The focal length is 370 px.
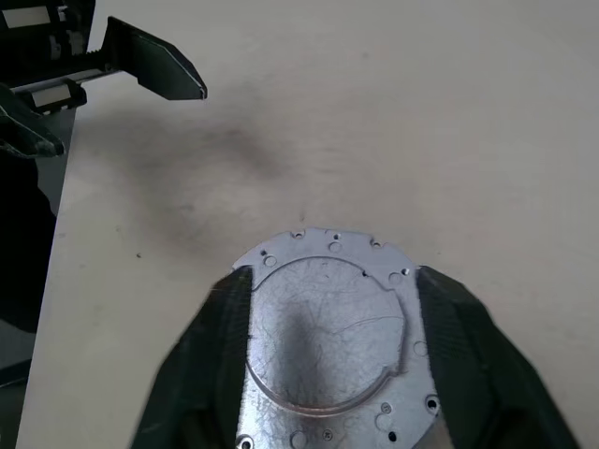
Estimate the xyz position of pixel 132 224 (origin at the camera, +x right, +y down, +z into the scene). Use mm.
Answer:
(-105, 1, 237)

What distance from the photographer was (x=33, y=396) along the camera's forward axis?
0.169 metres

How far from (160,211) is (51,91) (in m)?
0.089

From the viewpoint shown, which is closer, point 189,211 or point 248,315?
point 248,315

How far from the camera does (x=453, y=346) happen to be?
78 millimetres

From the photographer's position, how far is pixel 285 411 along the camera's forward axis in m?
0.103

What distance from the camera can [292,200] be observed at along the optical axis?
23.1cm

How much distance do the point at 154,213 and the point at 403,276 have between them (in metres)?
0.176

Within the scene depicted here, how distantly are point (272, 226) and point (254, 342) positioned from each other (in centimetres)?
11.0

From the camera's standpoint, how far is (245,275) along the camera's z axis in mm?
97

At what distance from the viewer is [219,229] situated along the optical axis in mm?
223

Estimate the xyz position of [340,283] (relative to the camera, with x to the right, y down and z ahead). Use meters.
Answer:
(0.015, 0.020, 0.121)

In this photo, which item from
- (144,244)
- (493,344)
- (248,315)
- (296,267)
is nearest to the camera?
(493,344)

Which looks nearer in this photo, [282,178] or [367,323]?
[367,323]

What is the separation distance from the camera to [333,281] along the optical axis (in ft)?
0.400

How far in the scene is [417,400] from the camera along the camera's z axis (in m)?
0.099

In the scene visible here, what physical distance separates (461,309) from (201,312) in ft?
0.184
